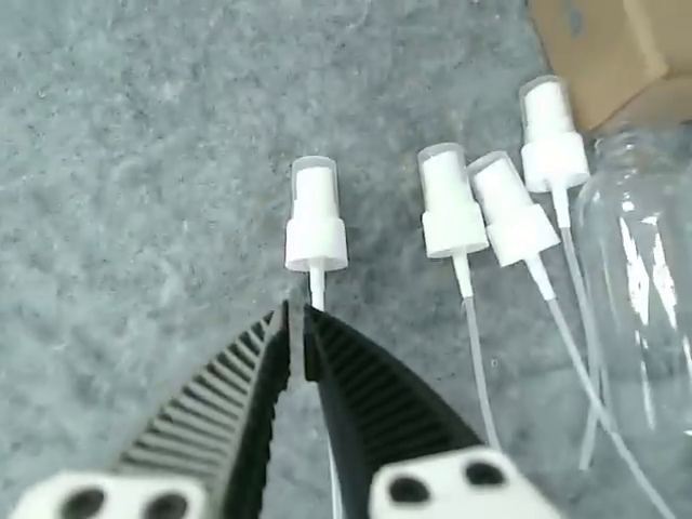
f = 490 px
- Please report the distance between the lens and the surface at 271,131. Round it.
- 19 cm
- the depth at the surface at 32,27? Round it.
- 20 cm
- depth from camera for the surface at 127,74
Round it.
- 20 cm
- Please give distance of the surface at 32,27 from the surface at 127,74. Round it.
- 5 cm
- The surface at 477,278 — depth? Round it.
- 18 cm
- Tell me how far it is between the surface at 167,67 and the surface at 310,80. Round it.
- 6 cm
